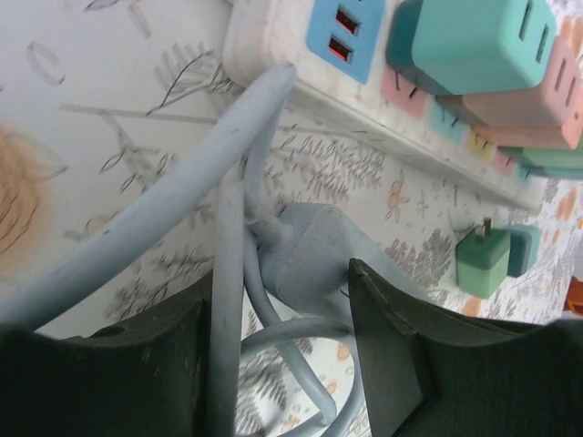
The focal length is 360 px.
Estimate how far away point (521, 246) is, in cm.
31.6
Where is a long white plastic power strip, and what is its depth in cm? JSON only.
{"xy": [404, 123], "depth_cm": 15.8}
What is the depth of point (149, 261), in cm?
12.9
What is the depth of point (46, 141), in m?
0.10
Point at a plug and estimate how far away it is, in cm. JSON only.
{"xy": [476, 45], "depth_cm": 11.9}
